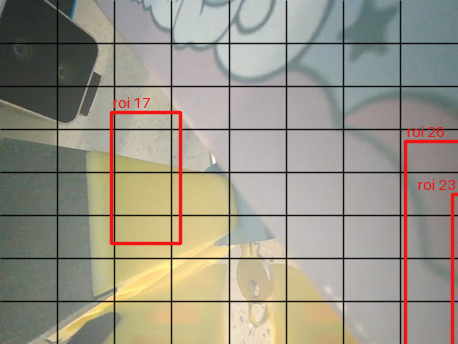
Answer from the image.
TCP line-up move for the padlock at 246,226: Left: 0 mm, up: 17 mm.
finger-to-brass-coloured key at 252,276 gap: 3 mm.
